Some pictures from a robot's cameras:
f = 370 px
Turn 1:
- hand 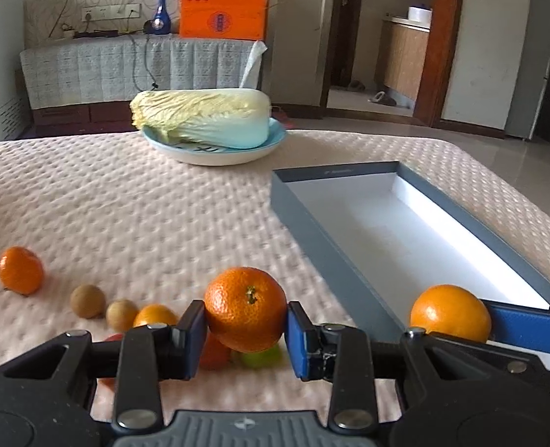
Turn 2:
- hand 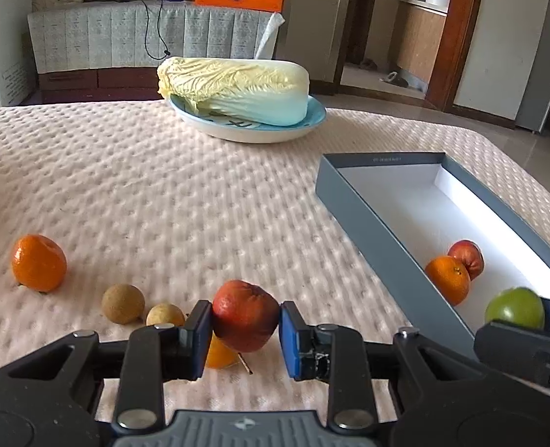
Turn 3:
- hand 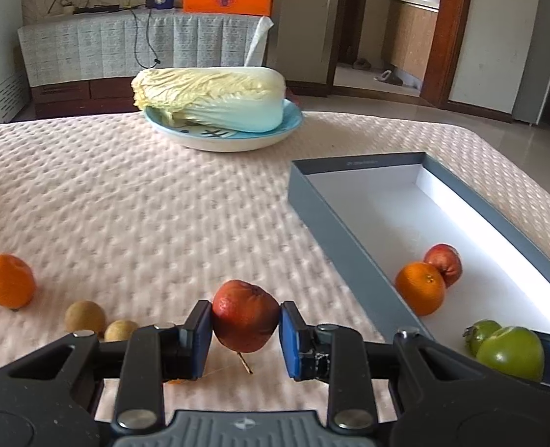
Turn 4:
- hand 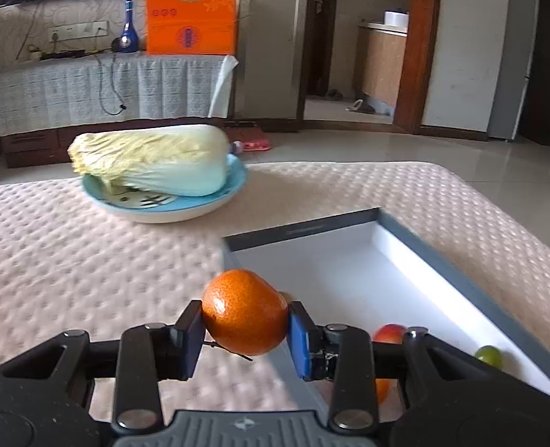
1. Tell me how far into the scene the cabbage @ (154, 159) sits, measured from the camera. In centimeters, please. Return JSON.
{"estimate_cm": 39.0}
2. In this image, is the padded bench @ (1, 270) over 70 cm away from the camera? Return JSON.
{"estimate": false}
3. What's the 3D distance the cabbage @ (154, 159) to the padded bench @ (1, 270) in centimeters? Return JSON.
{"estimate_cm": 20.7}
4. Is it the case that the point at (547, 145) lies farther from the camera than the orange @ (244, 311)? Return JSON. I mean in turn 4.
{"estimate": true}
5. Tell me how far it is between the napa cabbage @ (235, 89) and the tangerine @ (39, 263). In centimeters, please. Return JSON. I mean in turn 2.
{"estimate_cm": 30.9}
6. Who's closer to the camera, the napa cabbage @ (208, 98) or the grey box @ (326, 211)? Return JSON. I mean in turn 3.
{"estimate": "grey box"}
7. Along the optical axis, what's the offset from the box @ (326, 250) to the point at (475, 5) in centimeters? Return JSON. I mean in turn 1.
{"estimate_cm": 178.9}
